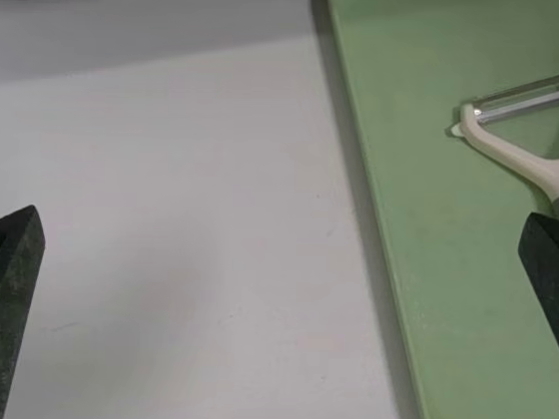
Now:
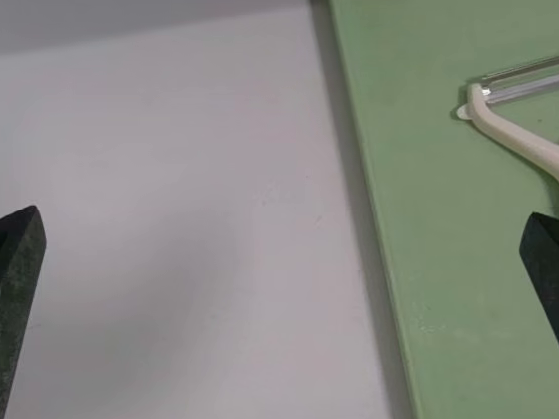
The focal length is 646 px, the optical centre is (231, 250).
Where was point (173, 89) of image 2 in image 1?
[192, 109]
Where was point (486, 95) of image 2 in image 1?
[477, 115]
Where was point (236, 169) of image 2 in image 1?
[250, 181]
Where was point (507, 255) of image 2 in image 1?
[505, 256]
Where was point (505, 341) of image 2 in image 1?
[500, 337]
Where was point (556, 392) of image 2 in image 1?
[548, 383]
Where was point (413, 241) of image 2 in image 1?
[414, 246]
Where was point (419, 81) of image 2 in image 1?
[416, 102]
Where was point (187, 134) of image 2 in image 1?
[205, 150]
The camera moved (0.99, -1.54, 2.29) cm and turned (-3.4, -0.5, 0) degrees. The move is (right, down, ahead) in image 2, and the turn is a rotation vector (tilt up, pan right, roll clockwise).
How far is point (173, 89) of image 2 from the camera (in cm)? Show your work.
Match in image 1: (192, 109)
Lens distortion: small
Without the rotation = (192, 109) rotated by (3.4, 0.5, 0) degrees = (197, 68)
Disparity in x = 197 − 173 = 24 px
Pixels from centre = 197 − 231 = -34 px
Depth = (focal length × move right − pixels from centre × move ahead) / disparity = (646 × 0.99 − (-34) × 2.29) / 24 = (639.54 − (-77.86)) / 24 = 717.4 / 24 = 29.9 cm
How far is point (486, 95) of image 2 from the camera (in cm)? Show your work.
Match in image 1: (477, 115)
Lens distortion: small
Without the rotation = (477, 115) rotated by (3.4, 0.5, 0) degrees = (487, 74)
Disparity in y = 74 − 95 = -21 px
Pixels from centre = 74 − 250 = -176 px
Depth = (focal length × move down − pixels from centre × move ahead) / disparity = (646 × (-1.54) − (-176) × 2.29) / (-21) = (-994.84 − (-403.04)) / (-21) = -591.8 / (-21) = 28.2 cm
